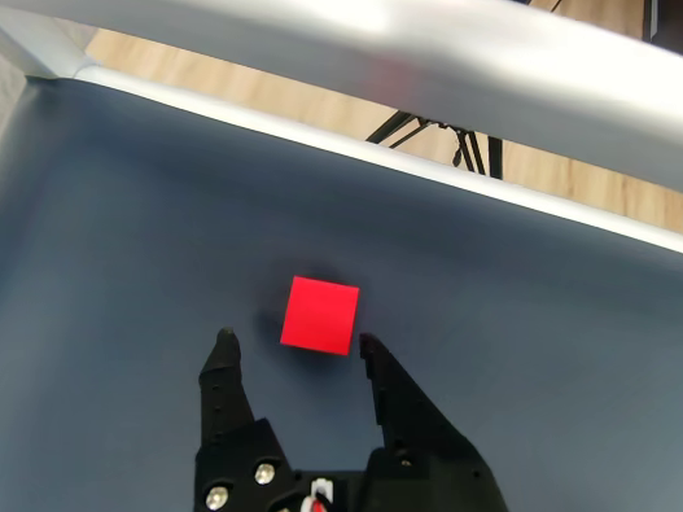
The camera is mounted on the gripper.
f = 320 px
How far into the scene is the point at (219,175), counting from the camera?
6.6 inches

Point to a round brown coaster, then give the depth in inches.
I can't spot any round brown coaster.

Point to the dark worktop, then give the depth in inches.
(88,262), 6.4 inches

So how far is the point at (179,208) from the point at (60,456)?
5.2 inches

